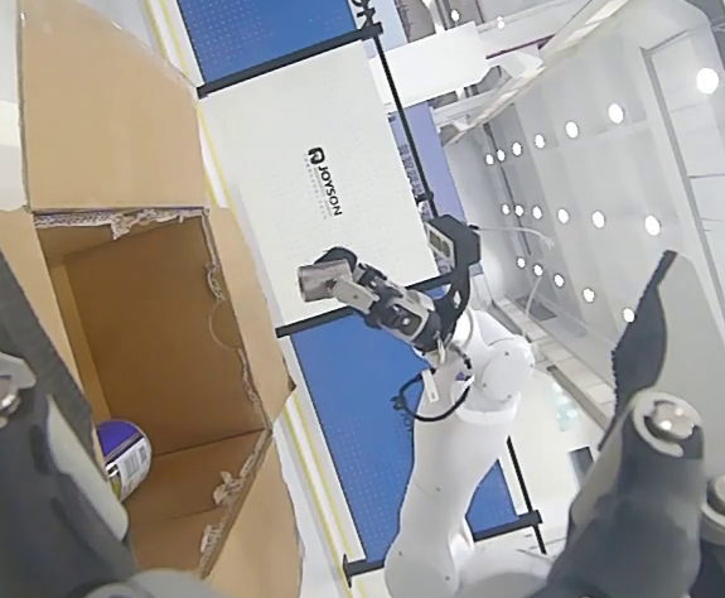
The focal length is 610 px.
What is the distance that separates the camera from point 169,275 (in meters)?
0.587

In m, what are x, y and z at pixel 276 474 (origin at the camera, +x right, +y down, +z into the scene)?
(-0.080, 0.163, 0.581)

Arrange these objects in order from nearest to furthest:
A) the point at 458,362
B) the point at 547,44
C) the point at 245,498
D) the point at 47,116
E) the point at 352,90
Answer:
the point at 47,116 < the point at 245,498 < the point at 458,362 < the point at 352,90 < the point at 547,44

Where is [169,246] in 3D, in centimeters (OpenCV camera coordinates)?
(-18.8, -5.1, 58.4)

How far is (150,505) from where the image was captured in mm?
497

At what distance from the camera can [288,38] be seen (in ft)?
10.091

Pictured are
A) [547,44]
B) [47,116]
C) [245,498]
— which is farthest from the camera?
[547,44]

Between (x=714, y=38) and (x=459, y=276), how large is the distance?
5594 millimetres

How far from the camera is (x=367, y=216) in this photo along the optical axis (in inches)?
126.15

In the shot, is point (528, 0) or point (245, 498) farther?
point (528, 0)

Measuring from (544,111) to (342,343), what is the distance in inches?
190.34

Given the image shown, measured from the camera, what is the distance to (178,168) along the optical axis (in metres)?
0.482

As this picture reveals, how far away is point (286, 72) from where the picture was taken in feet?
10.196

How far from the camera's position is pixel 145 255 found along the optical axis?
23.04 inches

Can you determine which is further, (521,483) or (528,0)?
(528,0)

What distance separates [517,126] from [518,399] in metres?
6.850

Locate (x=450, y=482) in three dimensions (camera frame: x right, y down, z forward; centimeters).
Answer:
(10.2, 21.2, 73.1)

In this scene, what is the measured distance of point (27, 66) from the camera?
0.888 feet

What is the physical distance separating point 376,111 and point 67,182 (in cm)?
293.2

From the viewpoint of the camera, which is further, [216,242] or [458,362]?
[458,362]

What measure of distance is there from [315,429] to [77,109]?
3365mm

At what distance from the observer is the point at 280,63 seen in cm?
310.5

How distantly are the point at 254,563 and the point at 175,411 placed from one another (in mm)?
206
